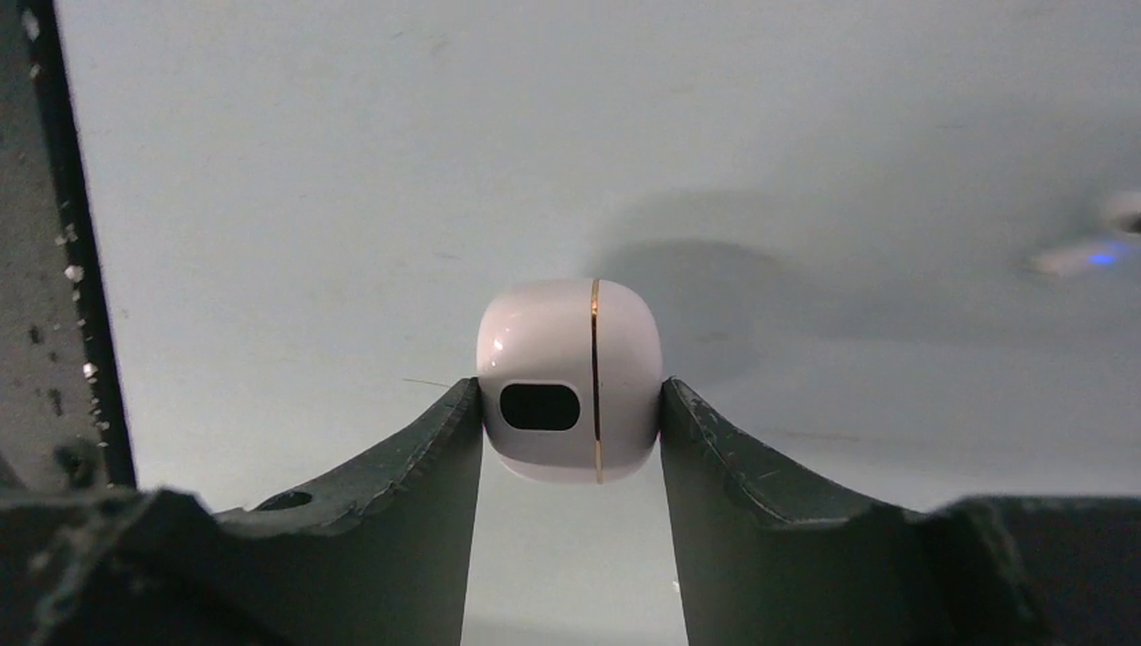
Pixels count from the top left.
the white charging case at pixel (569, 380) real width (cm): 4.4
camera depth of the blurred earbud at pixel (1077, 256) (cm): 15.2
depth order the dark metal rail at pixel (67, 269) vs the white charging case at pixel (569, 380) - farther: dark metal rail
